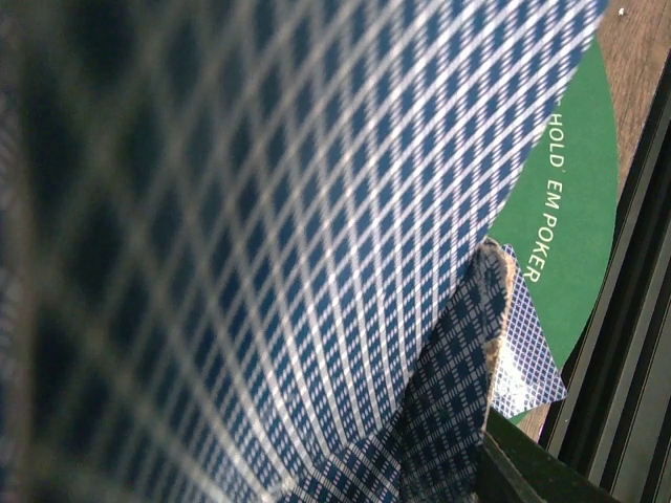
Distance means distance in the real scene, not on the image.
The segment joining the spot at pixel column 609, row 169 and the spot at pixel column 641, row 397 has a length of 15.3 centimetres.
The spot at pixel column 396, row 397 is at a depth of 7.5 centimetres.
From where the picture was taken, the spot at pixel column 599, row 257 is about 26.9 centimetres away.
